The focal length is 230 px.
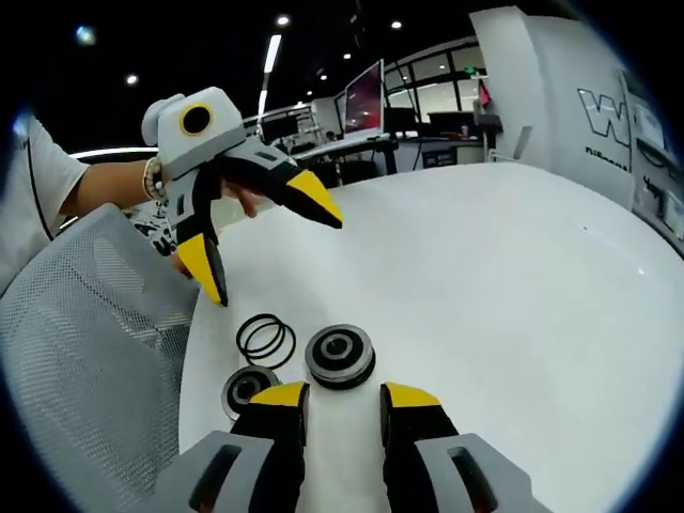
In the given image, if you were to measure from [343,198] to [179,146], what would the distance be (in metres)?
0.350

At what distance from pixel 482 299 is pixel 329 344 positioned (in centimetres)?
12.5

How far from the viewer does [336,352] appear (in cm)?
12.5

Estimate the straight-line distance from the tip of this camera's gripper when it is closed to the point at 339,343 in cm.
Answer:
2.0

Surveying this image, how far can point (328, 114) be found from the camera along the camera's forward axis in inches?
157.83

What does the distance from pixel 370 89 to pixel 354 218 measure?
0.461 m

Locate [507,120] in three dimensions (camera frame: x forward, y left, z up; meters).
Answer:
(1.218, -1.355, 1.249)

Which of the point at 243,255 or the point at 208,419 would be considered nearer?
the point at 208,419

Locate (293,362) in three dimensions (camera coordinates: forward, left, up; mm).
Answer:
(146, 36, -65)

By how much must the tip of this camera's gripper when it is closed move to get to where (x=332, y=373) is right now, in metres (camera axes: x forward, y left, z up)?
(-0.008, 0.011, 0.003)

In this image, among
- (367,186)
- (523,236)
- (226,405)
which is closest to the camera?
(226,405)

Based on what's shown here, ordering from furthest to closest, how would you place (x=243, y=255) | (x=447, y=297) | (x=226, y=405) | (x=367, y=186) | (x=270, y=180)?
(x=367, y=186), (x=243, y=255), (x=447, y=297), (x=270, y=180), (x=226, y=405)

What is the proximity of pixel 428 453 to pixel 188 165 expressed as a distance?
227 millimetres

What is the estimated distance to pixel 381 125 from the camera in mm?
493

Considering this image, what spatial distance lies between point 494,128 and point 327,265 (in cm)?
212.6

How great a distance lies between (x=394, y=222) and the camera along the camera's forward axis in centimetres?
30.2

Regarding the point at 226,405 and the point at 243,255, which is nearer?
the point at 226,405

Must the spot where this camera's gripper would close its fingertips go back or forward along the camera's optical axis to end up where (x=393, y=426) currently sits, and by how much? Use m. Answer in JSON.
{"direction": "back", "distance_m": 0.065}

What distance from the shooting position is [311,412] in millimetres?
114

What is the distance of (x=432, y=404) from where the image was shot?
0.070m

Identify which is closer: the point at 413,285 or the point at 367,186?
the point at 413,285

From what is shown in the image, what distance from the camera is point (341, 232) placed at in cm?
30.6

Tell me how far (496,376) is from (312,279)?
0.603 ft

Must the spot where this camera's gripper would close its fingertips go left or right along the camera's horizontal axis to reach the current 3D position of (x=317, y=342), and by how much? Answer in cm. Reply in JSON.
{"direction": "left", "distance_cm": 2.1}

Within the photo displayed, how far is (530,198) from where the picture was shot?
1.037 feet

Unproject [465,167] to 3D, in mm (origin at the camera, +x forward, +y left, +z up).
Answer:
(568, -364, 309)

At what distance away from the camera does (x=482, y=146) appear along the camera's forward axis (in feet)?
5.066
